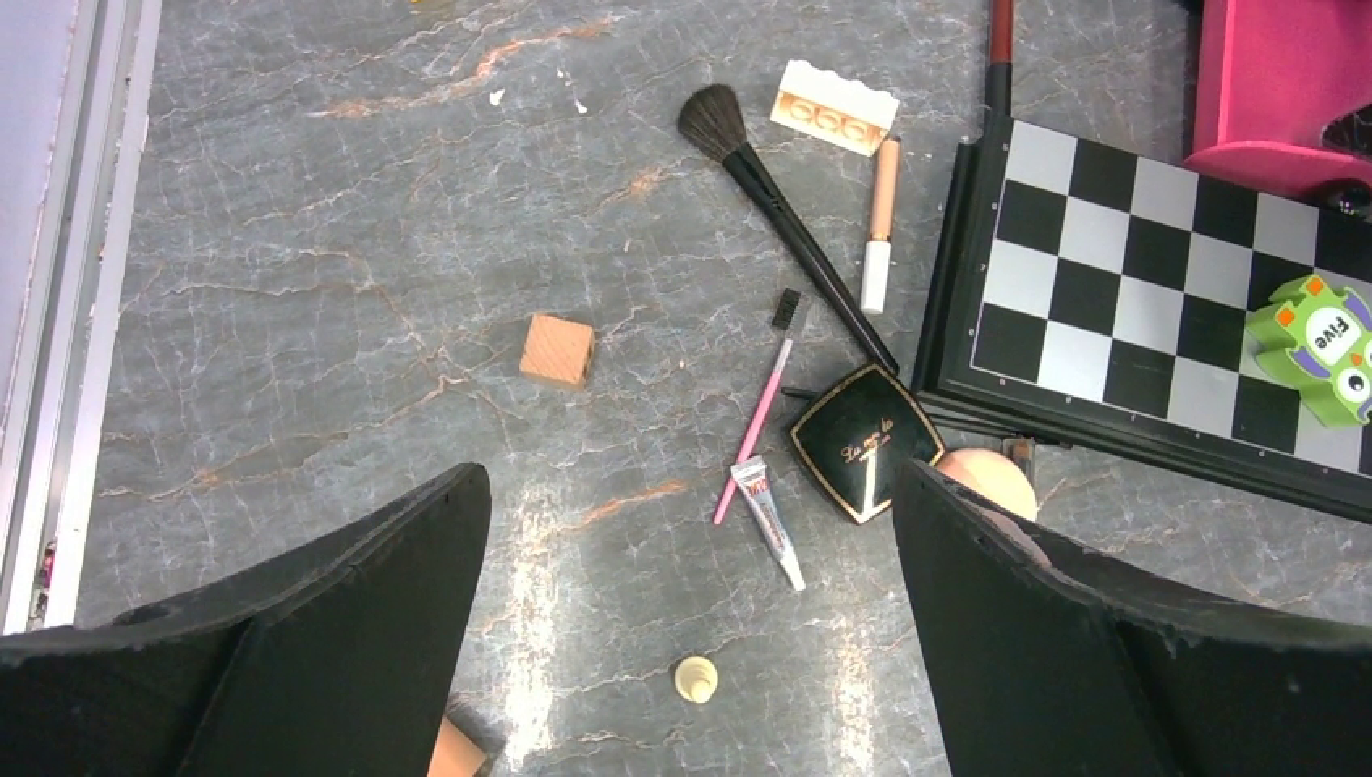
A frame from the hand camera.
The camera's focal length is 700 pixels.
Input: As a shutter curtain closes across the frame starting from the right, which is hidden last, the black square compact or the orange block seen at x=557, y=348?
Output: The orange block
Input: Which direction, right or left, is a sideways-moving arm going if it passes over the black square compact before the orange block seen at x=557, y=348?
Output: Left
